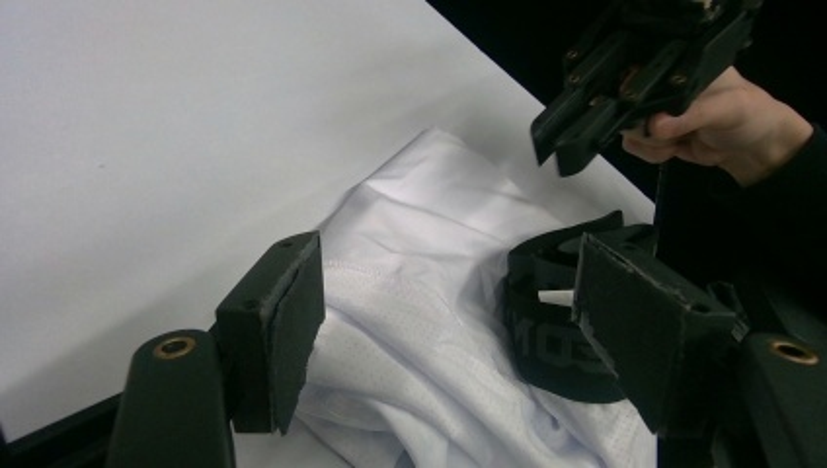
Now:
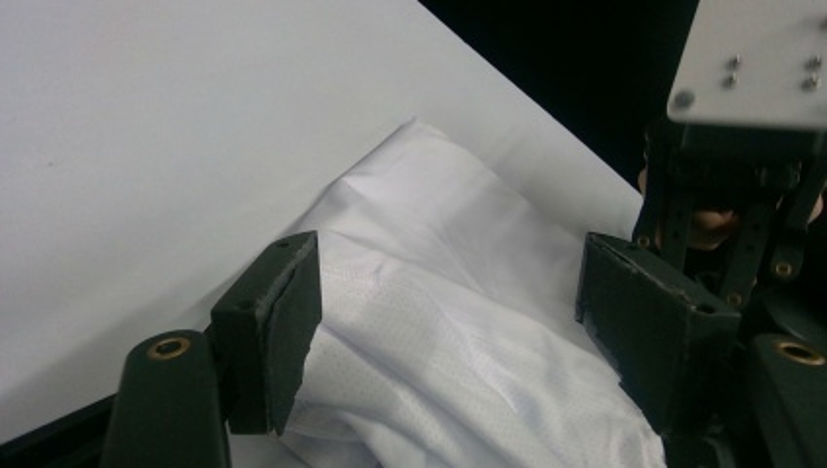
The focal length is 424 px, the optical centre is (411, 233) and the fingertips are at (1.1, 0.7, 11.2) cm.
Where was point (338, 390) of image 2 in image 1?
[359, 377]
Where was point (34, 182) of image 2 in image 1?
[87, 182]
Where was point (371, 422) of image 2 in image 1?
[394, 411]
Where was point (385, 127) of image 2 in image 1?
[405, 134]
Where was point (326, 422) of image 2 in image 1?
[349, 408]
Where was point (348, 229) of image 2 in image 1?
[370, 230]
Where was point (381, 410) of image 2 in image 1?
[403, 400]
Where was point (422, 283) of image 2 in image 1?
[436, 283]
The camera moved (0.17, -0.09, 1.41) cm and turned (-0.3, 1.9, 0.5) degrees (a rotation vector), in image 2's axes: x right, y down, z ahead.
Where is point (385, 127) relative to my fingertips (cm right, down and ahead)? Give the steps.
Same point in image 1: (405, 134)
Lens distortion: small
Without the rotation = (405, 134) rotated by (0.3, -1.9, -0.5) degrees = (390, 132)
Shift in x = 390 - 385 = 5 px, too small to triangulate
Estimated depth ≈ 26.5 cm
Right of the camera = (x - centre x) · depth / focal length = (385 - 411) · 26.5 / 424 = -1.6 cm
Down from the camera = (y - centre y) · depth / focal length = (127 - 233) · 26.5 / 424 = -6.6 cm
From the fingertips = (right, down, depth) - fingertips = (-1.6, -6.6, 26.5) - (1.1, 0.7, 11.2) = (-2.7, -7.3, 15.3) cm
Would closing now pinch that exact spot? no
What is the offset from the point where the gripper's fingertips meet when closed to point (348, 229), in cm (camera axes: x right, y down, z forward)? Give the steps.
Same point in image 1: (370, 230)
Lens distortion: small
Without the rotation = (370, 230) rotated by (0.3, -1.9, -0.5) degrees = (356, 228)
Shift in x = 356 - 348 = 8 px, too small to triangulate
Estimated depth ≈ 19.3 cm
Right of the camera = (x - centre x) · depth / focal length = (348 - 411) · 19.3 / 424 = -2.9 cm
Down from the camera = (y - centre y) · depth / focal length = (229 - 233) · 19.3 / 424 = -0.2 cm
From the fingertips = (right, down, depth) - fingertips = (-2.9, -0.2, 19.3) - (1.1, 0.7, 11.2) = (-4.0, -0.9, 8.1) cm
Would closing now pinch that exact spot? no
